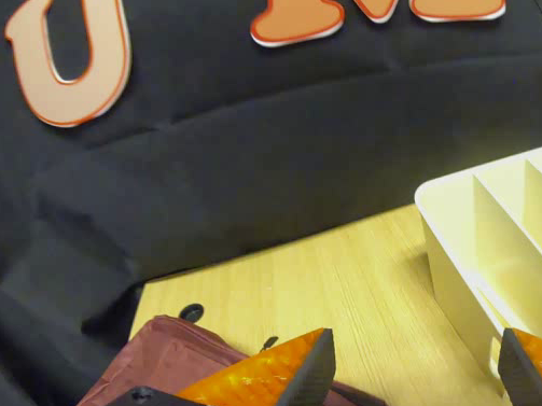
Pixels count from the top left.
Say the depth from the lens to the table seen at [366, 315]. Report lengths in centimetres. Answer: 44.5cm
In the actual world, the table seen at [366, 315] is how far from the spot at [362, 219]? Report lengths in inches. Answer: 9.2in
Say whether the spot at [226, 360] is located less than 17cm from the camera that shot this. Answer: no
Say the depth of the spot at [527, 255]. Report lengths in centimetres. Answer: 27.3cm
